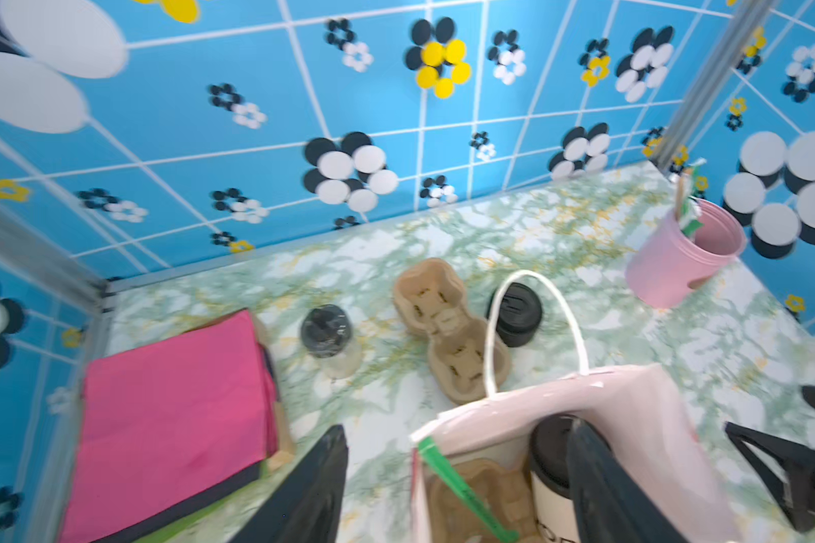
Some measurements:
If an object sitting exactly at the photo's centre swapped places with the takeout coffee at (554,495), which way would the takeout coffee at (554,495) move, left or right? left
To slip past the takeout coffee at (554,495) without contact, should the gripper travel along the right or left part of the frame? left
